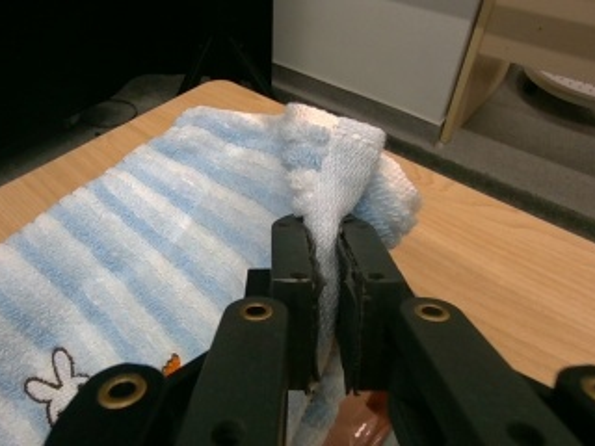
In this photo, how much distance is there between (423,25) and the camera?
1189 mm

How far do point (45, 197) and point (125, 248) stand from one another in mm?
241

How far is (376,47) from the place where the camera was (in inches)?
51.58

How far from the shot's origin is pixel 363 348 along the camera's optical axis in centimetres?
8.1

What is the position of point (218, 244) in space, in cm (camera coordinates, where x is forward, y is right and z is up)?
(16.4, -3.2, -0.9)

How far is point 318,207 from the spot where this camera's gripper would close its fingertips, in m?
0.01

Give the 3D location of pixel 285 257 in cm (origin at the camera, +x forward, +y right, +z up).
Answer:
(9.0, -0.3, -0.8)

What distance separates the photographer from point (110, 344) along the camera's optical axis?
139 millimetres

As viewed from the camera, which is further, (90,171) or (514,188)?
(514,188)

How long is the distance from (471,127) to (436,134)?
176mm

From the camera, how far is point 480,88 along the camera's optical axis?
1414mm

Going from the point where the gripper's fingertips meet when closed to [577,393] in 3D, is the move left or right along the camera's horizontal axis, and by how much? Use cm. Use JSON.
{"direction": "right", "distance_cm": 3.2}

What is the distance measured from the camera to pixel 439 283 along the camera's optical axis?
0.29 metres

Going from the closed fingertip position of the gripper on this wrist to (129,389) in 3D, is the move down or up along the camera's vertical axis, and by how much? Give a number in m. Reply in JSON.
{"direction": "down", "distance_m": 0.017}

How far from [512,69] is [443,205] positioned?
173.1 cm

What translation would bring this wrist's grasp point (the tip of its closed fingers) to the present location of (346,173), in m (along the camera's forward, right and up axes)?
(0.011, 0.010, 0.021)

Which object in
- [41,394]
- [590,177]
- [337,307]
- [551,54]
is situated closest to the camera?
[337,307]

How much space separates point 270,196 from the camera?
0.548ft

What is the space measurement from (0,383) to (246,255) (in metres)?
0.09

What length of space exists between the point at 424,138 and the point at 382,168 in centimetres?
137.2

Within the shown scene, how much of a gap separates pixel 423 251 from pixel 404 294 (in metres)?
0.25

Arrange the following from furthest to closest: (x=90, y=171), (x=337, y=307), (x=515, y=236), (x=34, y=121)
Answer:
(x=34, y=121)
(x=90, y=171)
(x=515, y=236)
(x=337, y=307)

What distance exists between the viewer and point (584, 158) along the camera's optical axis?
1335mm

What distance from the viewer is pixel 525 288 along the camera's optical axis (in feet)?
0.96

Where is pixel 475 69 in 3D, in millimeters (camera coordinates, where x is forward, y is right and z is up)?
(1242, 540, 467)

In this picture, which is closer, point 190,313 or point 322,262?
point 322,262

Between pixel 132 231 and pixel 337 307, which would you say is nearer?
pixel 337 307
